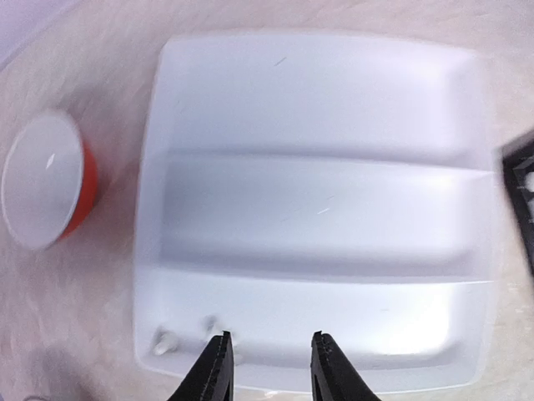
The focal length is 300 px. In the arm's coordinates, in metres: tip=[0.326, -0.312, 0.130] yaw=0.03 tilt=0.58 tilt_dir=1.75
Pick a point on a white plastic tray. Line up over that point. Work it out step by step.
White plastic tray: pixel (315, 190)
Going straight down, the gripper lands at: (286, 286)
Gap right in the picture ≈ 0.024 m
Gap up in the picture ≈ 0.072 m
Picture right, in the arm's axes = (cos(yaw), sin(yaw)) = (cos(0.03), sin(0.03)) = (1.000, 0.030)
Picture up, in the arm's axes = (-sin(yaw), cos(yaw)) = (-0.030, 1.000)
Move = gap right · picture right + gap up · picture up = 0.024 · (1.000, 0.030) + 0.072 · (-0.030, 1.000) = (0.022, 0.073) m
New position = tip + move = (0.326, -0.312) + (0.022, 0.073) = (0.348, -0.239) m
Distance to move = √(0.022² + 0.073²) = 0.076 m
Lined up already (within 0.02 m)? 0.076 ≥ 0.02, so no
